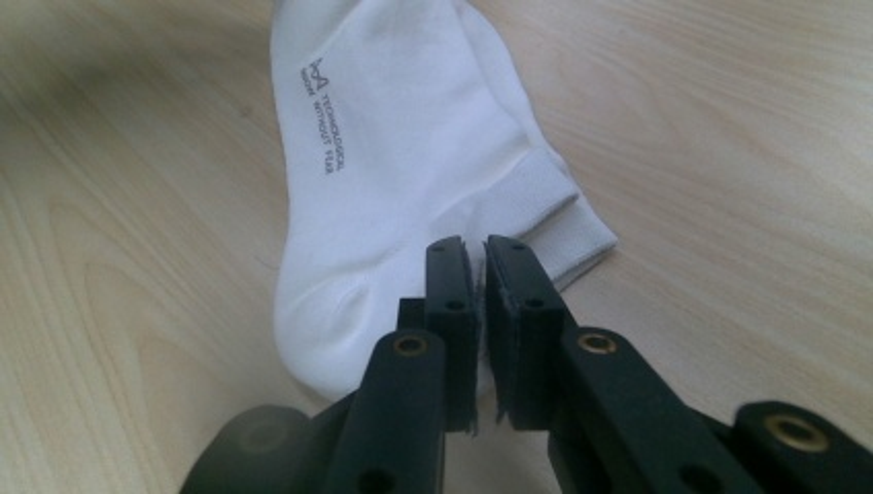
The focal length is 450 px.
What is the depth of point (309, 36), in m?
0.169
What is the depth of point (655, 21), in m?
0.185
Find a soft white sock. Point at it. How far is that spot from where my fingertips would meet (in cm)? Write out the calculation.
Where the fingertips would meet: at (471, 272), depth ≈ 11.2 cm
Soft white sock: at (418, 167), depth ≈ 13.9 cm
Ahead = object depth - fingertip depth = 13.9 - 11.2 = 2.7 cm
Right of the fingertips ≈ -1.4 cm
Down from the fingertips ≈ -3.1 cm
Straight-line distance = √(ahead² + right² + down²) = √(2.7² + (-1.4)² + (-3.1)²) = 4.3 cm
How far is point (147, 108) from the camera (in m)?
0.198
